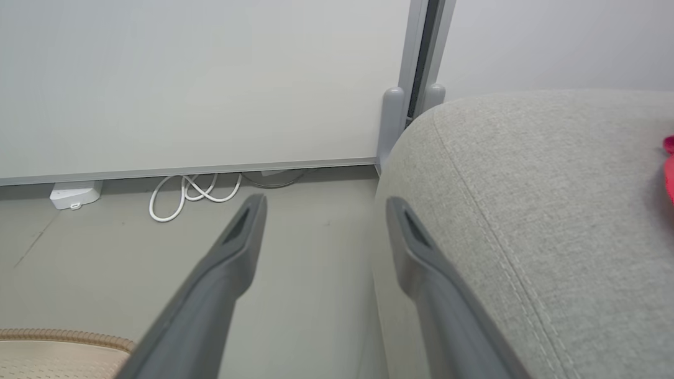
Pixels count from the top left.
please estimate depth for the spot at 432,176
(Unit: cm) Approximately 25.5 centimeters.
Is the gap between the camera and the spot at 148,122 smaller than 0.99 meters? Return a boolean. True
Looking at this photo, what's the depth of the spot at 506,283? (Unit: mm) Estimated at 167 millimeters.
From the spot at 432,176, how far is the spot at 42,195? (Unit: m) approx 0.887 meters
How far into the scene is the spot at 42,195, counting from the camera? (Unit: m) I'd say 0.679 meters.
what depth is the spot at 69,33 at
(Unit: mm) Close to 444 millimeters.
